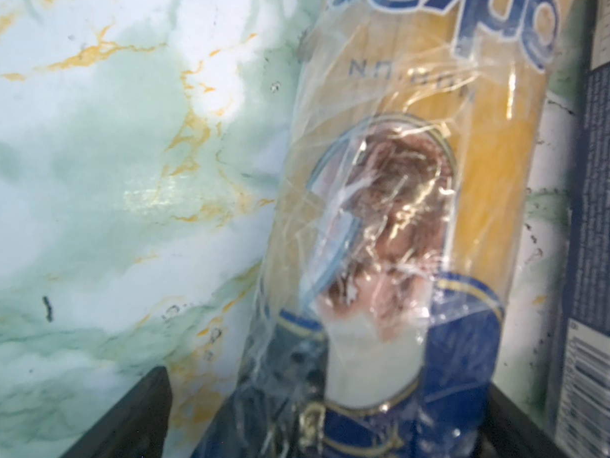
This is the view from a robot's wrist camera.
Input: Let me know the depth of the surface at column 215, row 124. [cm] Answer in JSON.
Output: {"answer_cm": 9.7}
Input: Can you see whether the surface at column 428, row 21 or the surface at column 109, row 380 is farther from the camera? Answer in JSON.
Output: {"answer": "surface at column 109, row 380"}
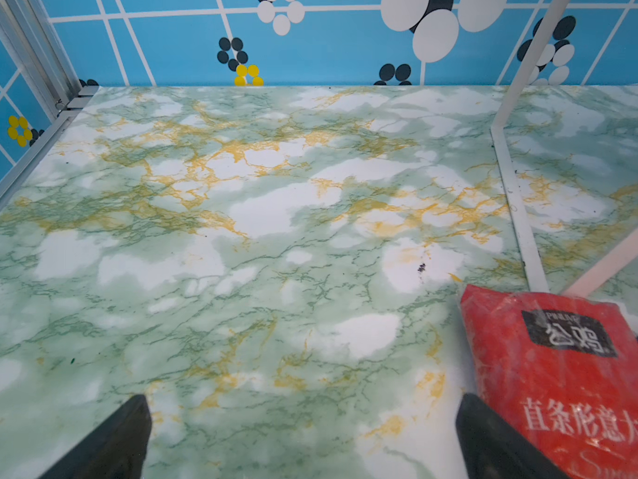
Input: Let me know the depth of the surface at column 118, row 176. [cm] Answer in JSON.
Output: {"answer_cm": 26.6}
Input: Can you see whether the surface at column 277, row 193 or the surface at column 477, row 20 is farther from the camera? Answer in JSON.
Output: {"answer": "surface at column 477, row 20"}
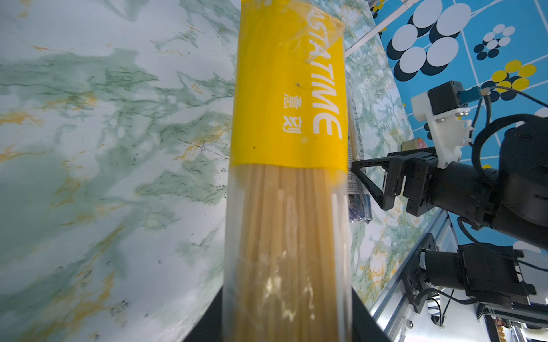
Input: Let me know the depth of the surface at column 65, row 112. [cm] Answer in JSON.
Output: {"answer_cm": 13.7}
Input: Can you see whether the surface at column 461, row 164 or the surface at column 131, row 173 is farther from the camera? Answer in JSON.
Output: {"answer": "surface at column 461, row 164"}
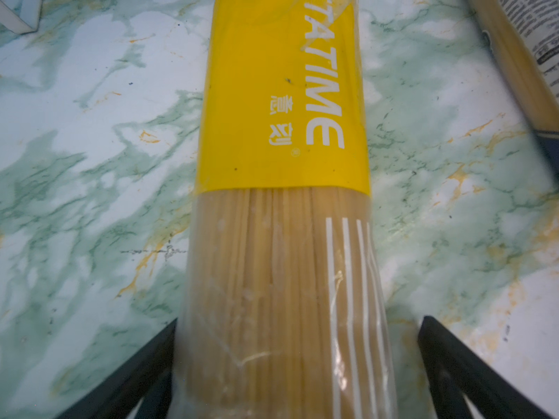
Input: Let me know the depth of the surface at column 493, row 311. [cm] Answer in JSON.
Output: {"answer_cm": 9.4}
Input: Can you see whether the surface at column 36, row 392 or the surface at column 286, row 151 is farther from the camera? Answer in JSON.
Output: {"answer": "surface at column 36, row 392"}
